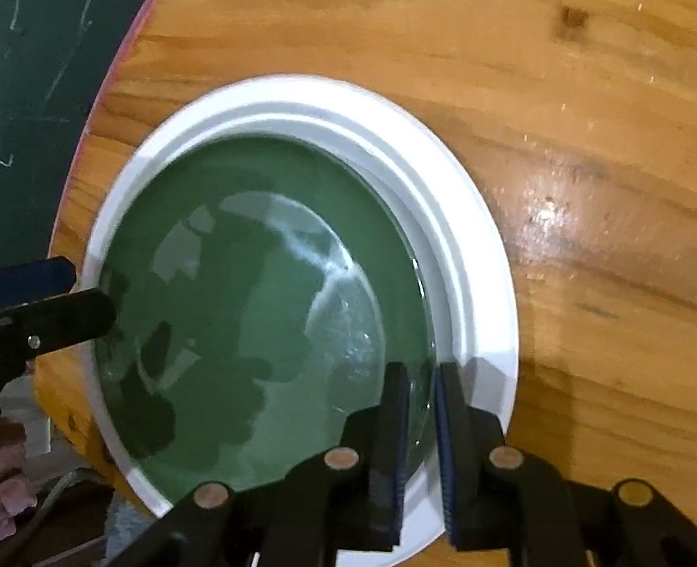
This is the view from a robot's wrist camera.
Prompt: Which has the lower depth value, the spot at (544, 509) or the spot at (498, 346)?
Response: the spot at (544, 509)

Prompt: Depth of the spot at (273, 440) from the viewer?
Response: about 16.1 centimetres

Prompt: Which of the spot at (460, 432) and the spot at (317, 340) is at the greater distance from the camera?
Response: the spot at (317, 340)

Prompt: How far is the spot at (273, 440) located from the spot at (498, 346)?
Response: about 9.5 centimetres

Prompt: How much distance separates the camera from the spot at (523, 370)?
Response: about 14.6 centimetres

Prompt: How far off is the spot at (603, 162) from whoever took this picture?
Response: about 13.9 centimetres

